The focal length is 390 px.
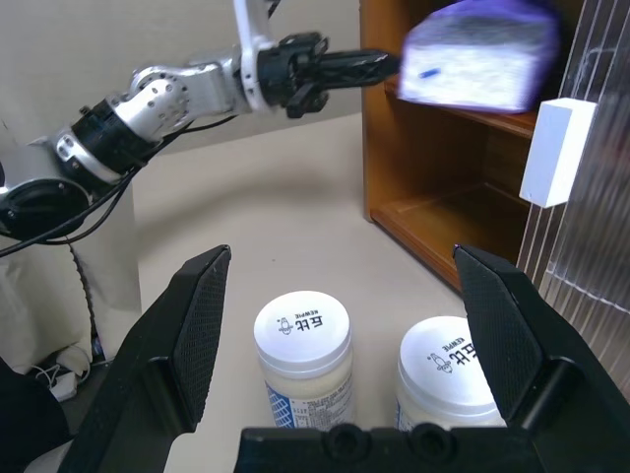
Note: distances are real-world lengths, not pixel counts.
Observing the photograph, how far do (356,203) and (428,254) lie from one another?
0.136 m

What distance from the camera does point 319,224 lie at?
16.54 inches

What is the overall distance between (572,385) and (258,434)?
54 millimetres

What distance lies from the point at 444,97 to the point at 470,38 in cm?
3.8

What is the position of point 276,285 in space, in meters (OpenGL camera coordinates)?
(-0.030, -0.044, -0.346)

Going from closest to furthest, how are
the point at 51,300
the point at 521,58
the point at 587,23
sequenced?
the point at 587,23 < the point at 521,58 < the point at 51,300

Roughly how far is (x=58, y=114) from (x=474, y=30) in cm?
89.5

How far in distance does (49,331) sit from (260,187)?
87.8cm

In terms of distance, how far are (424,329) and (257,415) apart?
0.126 metres

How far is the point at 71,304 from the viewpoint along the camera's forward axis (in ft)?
3.381

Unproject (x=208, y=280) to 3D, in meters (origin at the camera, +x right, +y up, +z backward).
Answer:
(-0.024, -0.010, -0.090)

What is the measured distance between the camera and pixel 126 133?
31.7cm

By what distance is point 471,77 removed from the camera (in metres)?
0.249

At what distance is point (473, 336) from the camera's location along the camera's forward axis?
0.097 m

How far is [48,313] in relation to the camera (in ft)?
3.302

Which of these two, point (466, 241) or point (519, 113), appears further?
point (466, 241)

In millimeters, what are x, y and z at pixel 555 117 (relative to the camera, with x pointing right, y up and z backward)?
(113, 54, -177)

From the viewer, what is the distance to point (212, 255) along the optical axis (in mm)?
98

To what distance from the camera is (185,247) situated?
405mm

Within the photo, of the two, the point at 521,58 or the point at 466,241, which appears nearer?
the point at 521,58

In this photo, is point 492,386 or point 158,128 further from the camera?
point 158,128

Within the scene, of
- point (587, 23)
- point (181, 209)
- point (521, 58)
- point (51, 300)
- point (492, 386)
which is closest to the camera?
point (492, 386)

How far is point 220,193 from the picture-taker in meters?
0.496
